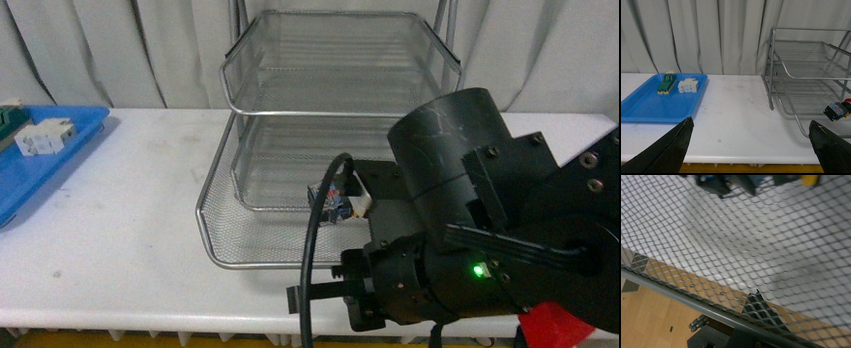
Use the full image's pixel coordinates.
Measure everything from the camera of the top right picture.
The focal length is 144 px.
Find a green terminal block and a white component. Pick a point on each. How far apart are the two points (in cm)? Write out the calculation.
Green terminal block: pixel (666, 83), depth ≈ 60.4 cm
White component: pixel (688, 85), depth ≈ 57.8 cm
Offset across the image ≈ 10.3 cm
Depth offset = 60.4 - 57.8 = 2.6 cm
Distance = √(offset across the image² + depth offset²) = √(10.3² + 2.6²) = 10.6 cm
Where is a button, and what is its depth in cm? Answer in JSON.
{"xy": [836, 109], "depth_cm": 32.5}
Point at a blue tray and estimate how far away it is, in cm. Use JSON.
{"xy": [642, 108], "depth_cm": 51.6}
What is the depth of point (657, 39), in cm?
63.5
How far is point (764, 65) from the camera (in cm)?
70.6
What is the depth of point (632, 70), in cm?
73.1
